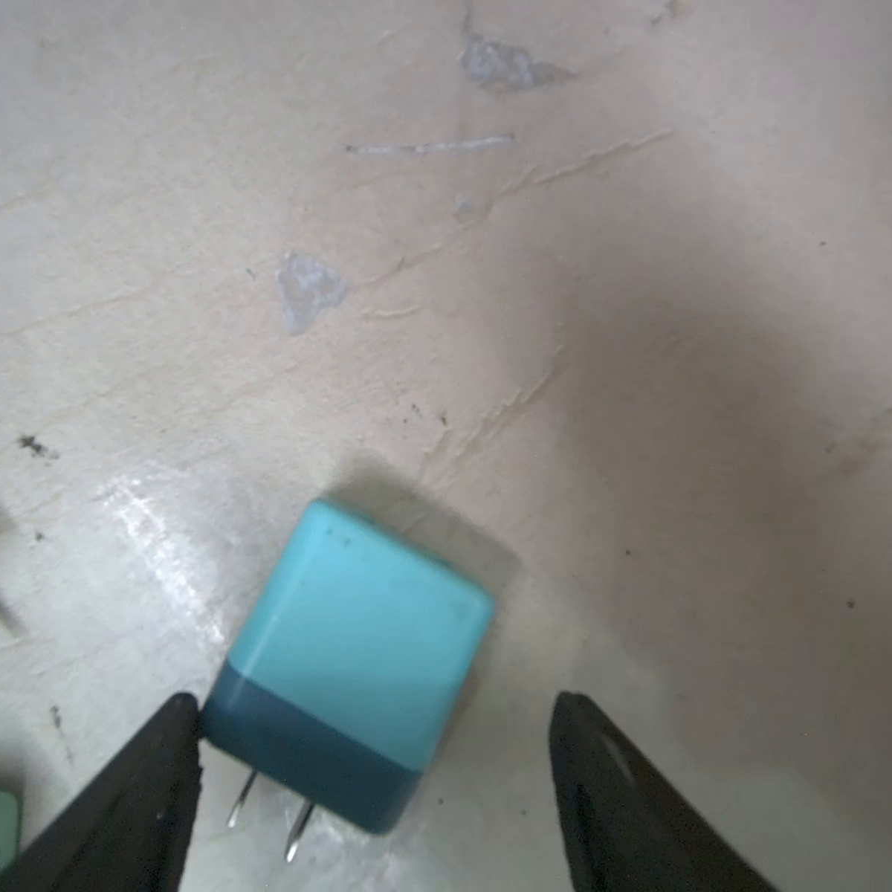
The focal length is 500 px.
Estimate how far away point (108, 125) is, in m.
0.121
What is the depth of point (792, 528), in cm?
12.0
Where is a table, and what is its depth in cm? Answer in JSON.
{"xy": [447, 232], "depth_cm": 12.1}
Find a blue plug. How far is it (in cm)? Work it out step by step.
Pixel: (371, 617)
Endpoints: (236, 640), (436, 747)
Size in pixels = sqrt((436 - 236)^2 + (747 - 640)^2) = 227 px
True size: about 4.1 cm
Distance = focal length * true size / size in pixels = 500 * 4.1 / 227 = 9.0 cm
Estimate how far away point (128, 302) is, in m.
0.119
